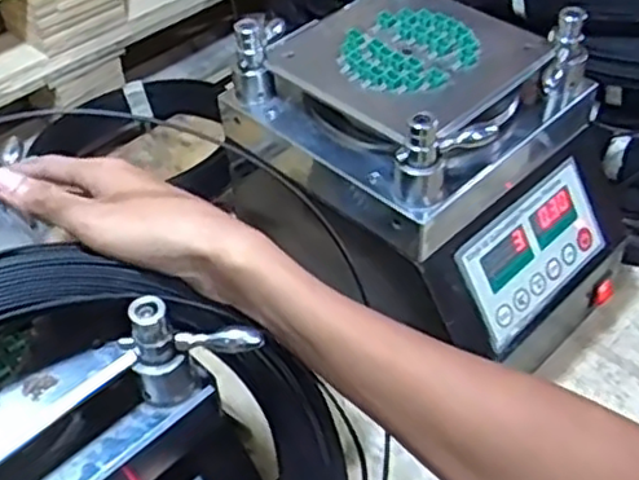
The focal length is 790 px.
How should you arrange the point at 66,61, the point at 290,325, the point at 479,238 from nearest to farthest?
the point at 290,325
the point at 479,238
the point at 66,61

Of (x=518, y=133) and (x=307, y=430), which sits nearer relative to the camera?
(x=307, y=430)

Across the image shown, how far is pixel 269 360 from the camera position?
45.5cm

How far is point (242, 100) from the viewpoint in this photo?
2.078 ft

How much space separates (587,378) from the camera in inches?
28.40

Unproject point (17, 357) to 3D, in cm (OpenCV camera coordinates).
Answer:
(-16.3, 6.3, 42.8)

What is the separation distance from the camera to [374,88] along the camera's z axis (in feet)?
1.90

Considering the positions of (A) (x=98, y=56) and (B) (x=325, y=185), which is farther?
(A) (x=98, y=56)

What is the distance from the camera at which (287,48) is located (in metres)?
0.63

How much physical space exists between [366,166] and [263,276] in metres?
0.21

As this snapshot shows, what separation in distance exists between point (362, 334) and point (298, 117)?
0.902ft

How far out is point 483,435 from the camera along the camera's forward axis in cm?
37.4

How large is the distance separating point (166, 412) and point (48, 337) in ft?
0.25

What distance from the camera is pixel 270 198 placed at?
2.296 feet

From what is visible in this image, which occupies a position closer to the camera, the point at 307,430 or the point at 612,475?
the point at 612,475

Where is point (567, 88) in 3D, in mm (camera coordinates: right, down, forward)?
(196, -120, 620)

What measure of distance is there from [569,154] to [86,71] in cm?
63.9

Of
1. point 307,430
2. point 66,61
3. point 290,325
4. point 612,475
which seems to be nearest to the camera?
point 612,475

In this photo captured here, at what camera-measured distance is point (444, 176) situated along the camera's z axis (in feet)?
1.78

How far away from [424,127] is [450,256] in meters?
0.12

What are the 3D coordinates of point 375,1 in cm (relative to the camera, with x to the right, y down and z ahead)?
(4.8, -20.5, 67.0)

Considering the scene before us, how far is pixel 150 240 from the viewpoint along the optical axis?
0.41 metres

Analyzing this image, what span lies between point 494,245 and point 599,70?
0.23 m
